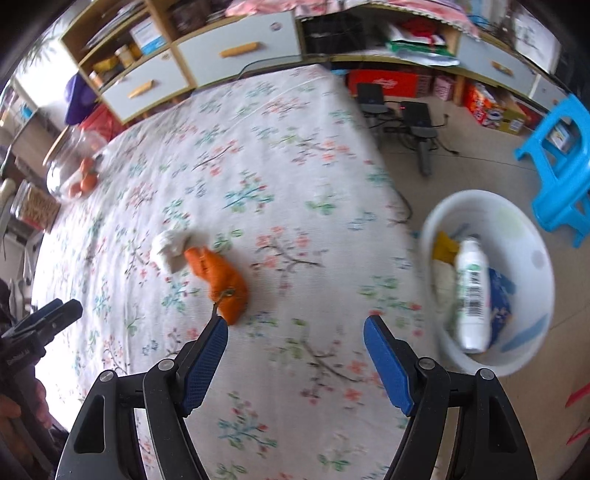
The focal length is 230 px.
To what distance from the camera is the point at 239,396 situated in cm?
14.3

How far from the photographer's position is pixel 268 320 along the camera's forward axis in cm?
16.0

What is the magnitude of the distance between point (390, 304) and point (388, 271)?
0.080 feet

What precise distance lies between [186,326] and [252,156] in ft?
0.579

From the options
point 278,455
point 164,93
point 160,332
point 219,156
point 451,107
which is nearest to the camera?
point 278,455

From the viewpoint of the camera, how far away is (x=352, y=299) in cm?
15.5

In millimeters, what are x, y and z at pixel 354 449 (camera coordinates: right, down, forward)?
(40, 133, 114)

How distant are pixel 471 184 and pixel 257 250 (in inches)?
26.88

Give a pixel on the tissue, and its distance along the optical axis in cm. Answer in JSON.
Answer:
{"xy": [170, 248], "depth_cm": 17.8}

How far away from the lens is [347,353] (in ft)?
0.466

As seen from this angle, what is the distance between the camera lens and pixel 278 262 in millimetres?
174

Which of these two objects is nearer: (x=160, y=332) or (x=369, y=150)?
(x=160, y=332)

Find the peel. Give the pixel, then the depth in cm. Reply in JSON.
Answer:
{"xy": [218, 281], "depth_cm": 15.8}

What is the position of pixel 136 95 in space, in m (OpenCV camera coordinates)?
(-0.600, -0.614, 0.519)

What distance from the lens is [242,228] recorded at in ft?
0.624

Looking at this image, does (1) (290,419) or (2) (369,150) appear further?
(2) (369,150)

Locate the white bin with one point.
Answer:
[490,284]

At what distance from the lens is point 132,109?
57.9 centimetres

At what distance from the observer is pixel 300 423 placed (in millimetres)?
129

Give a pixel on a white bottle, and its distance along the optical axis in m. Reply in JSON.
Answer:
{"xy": [471, 292], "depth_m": 0.159}

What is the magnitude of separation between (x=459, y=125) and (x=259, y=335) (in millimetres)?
969

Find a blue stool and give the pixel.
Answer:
(560, 163)
